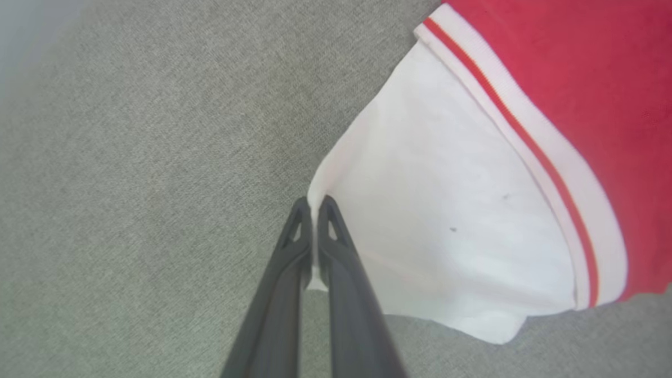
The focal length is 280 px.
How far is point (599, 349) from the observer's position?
0.138 m

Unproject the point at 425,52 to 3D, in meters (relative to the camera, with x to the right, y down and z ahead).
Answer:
(0.043, -0.067, 0.132)

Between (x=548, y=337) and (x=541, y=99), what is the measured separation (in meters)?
0.118

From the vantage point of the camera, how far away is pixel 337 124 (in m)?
0.134

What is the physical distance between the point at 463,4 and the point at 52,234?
0.253m

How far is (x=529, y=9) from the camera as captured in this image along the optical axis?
0.127m

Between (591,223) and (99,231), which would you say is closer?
(591,223)

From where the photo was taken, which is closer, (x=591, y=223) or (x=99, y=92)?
(x=591, y=223)

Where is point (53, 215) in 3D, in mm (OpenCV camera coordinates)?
(-162, 16, 145)

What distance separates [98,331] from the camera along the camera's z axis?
0.145m

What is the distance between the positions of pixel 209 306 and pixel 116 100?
123mm

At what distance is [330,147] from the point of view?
134 mm

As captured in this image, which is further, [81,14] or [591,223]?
[81,14]

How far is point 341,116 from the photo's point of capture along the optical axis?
13.4 cm

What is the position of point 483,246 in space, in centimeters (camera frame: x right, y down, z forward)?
(6.9, 2.7, 13.0)

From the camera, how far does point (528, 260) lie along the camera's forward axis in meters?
0.129

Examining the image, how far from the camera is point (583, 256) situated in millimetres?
126

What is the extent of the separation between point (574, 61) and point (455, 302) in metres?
0.129

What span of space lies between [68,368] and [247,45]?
212mm

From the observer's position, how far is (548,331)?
0.449ft

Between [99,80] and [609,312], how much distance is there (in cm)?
30.0
